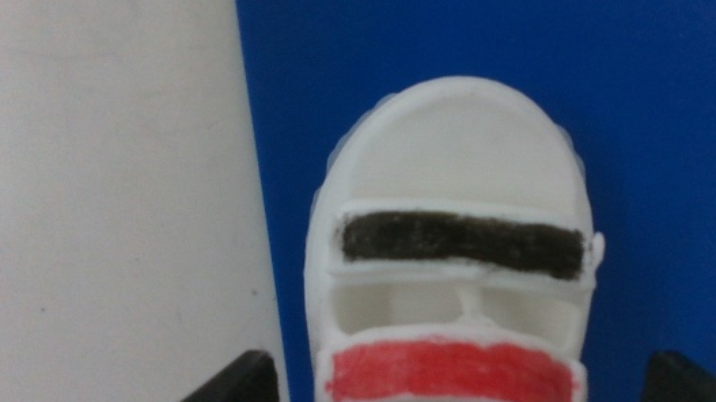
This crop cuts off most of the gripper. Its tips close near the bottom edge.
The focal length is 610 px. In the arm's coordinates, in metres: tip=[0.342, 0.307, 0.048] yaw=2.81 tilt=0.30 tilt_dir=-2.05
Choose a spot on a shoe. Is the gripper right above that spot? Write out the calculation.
Shoe: pixel (463, 399)
Going straight down, the gripper lands at: (463, 393)
Offset right in the picture ≈ -0.002 m
Offset up in the picture ≈ 0.005 m
Picture right, in the arm's axes = (cos(yaw), sin(yaw)) = (cos(2.81), sin(2.81)) = (-0.946, 0.326)
Picture up, in the arm's axes = (-sin(yaw), cos(yaw)) = (-0.326, -0.946)
Move = offset right · picture right + offset up · picture up = -0.002 · (-0.946, 0.326) + 0.005 · (-0.326, -0.946) = (0.000, -0.005) m
Goal = tip + move = (0.342, 0.307) + (0.000, -0.005) = (0.342, 0.302) m
Distance to move = √(0.000² + (-0.005)²) = 0.005 m
Lined up (within 0.02 m)? 0.005 < 0.02, so yes
